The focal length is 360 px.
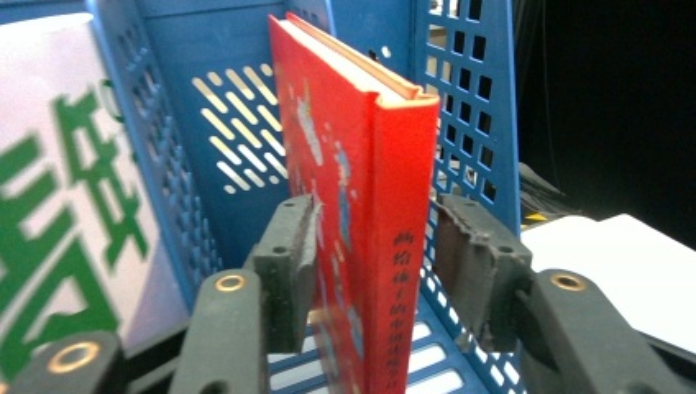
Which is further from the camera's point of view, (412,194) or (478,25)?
(478,25)

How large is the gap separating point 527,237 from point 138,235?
411mm

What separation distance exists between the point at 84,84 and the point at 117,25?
49mm

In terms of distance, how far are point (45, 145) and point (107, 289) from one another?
3.9cm

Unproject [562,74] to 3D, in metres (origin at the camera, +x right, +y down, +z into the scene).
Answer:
(0.681, -0.384, 1.110)

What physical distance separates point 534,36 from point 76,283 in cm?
133.2

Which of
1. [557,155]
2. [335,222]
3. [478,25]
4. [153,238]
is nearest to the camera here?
[335,222]

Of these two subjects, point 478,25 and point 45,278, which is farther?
point 478,25

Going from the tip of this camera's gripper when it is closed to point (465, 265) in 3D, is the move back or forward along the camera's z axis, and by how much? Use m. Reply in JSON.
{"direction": "back", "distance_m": 0.029}

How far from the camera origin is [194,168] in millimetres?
241

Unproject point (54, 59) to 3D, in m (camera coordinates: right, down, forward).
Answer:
(-0.077, -0.036, 0.093)

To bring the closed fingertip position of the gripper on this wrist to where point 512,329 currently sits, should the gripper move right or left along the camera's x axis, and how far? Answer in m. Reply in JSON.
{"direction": "right", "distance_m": 0.025}

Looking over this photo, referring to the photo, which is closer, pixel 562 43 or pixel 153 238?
pixel 153 238

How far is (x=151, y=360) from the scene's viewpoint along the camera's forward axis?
0.062m

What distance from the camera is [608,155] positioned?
105.4cm

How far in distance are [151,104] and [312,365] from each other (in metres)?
0.227

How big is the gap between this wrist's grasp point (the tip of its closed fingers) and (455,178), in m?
0.139

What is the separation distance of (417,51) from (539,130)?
122.8 cm

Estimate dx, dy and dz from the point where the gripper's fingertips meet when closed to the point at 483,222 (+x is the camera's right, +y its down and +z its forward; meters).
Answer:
(0.022, 0.000, -0.027)

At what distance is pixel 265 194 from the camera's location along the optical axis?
269 millimetres

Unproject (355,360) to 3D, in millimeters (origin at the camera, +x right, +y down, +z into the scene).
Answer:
(3, 57, 122)

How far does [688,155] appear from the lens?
856 mm

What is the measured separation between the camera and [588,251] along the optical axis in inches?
15.06

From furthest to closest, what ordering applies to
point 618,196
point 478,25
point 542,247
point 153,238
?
point 618,196 → point 542,247 → point 478,25 → point 153,238

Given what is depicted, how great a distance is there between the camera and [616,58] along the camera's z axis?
3.099ft

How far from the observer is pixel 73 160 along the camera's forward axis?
0.091 m

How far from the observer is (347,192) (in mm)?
77
